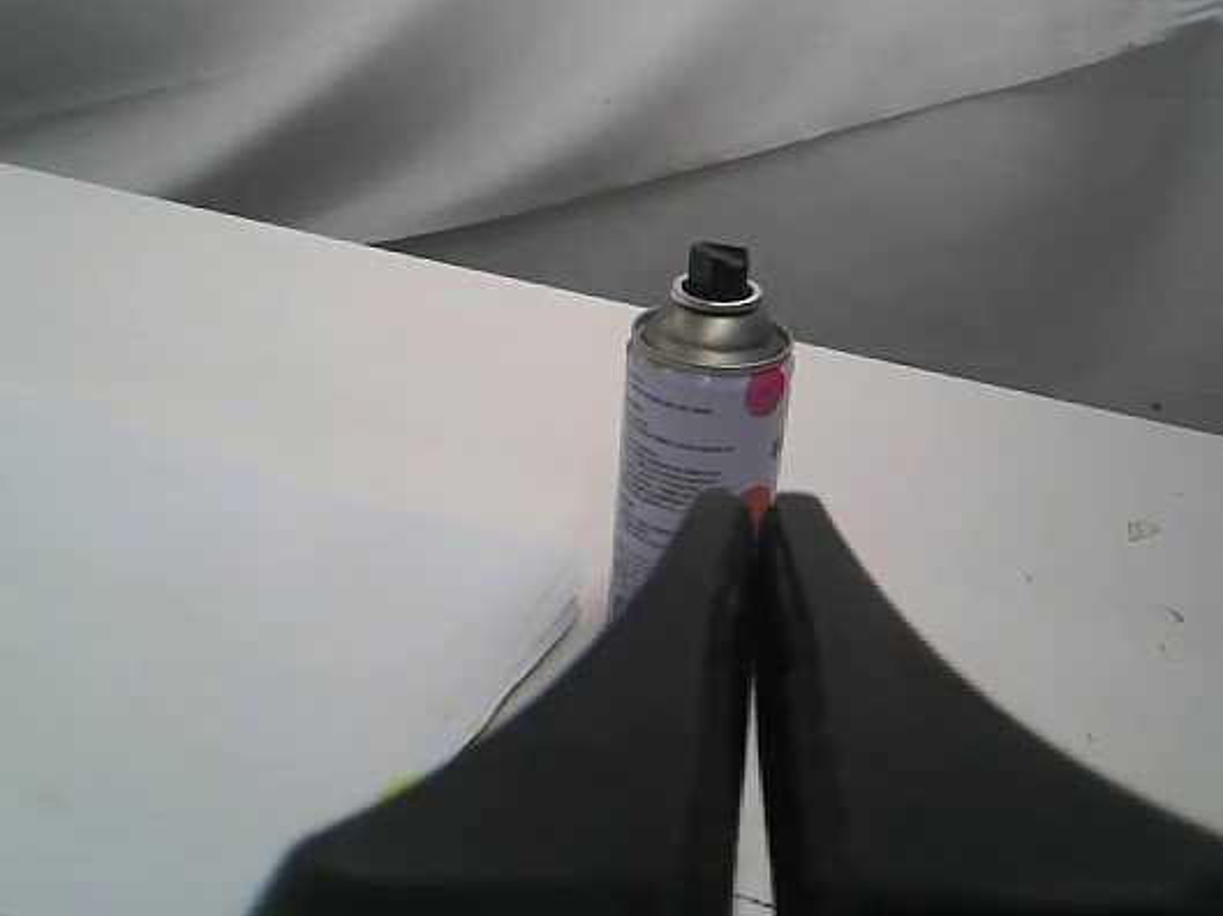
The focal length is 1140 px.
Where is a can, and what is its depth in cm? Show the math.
Pixel: (690, 445)
Edge pixels: (623, 429), (782, 441)
Span in the image = √((782 - 623)² + (441 - 429)²) = 159 px
True span ≈ 5.7 cm
Distance from the camera = focal length × true span / span in the image = 1140 × 5.7 / 159 = 40.9 cm
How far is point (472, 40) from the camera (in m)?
1.018
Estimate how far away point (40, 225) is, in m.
0.788
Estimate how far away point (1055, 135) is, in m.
0.922
